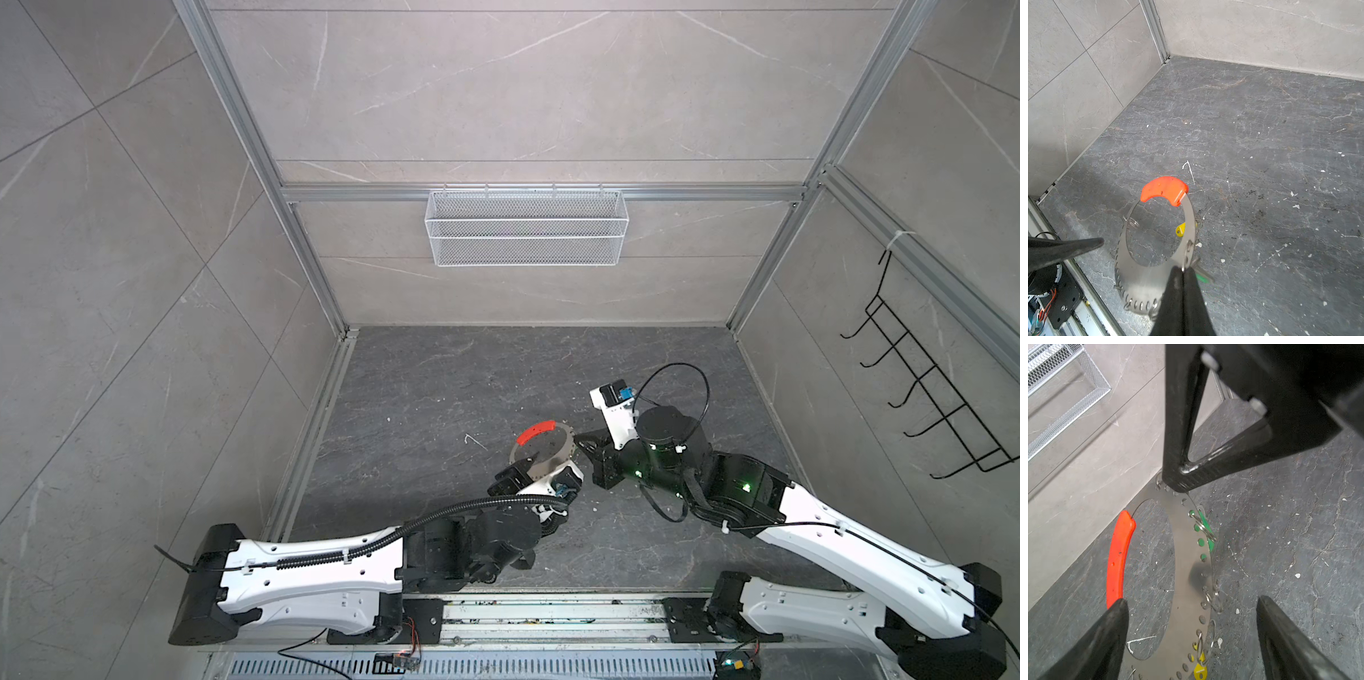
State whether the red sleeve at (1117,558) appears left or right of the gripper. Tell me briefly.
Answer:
My answer: left.
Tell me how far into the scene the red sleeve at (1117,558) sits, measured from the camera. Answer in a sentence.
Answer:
That's 5.6 inches.
